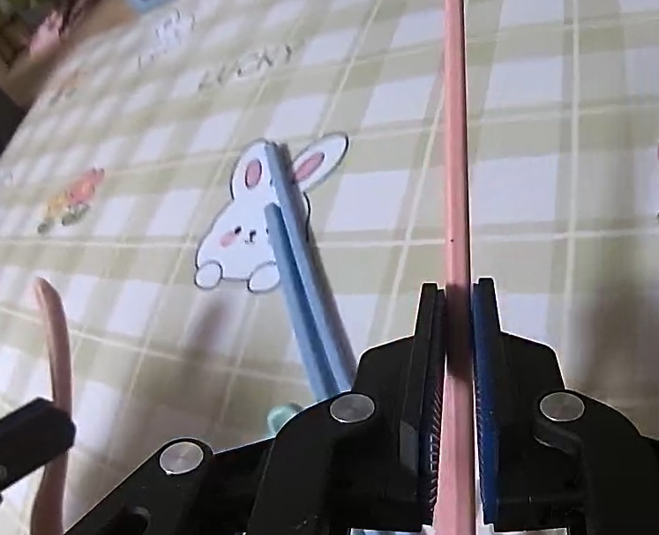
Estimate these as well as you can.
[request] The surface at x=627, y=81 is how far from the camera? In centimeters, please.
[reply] approx. 19.8 cm
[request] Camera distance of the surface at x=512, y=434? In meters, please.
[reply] approx. 0.074 m
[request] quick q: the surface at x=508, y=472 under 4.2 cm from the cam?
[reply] no
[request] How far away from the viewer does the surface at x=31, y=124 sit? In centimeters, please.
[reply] approx. 59.4 cm
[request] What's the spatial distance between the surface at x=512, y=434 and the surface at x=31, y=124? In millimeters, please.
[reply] approx. 685 mm
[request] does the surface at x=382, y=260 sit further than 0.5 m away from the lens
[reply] no
